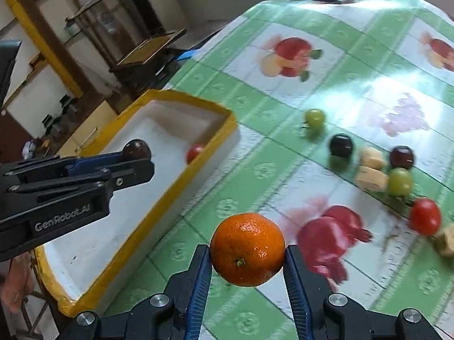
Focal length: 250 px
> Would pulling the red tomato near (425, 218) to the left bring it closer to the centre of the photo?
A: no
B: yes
B
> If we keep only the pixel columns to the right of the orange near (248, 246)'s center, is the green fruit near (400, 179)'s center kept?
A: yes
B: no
A
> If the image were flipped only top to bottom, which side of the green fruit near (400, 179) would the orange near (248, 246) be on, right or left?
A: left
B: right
A
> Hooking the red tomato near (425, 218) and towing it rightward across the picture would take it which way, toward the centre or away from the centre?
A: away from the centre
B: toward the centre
A
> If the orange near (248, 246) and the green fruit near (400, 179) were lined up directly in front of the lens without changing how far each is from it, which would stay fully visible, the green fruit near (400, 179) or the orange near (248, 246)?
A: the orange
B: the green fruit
A
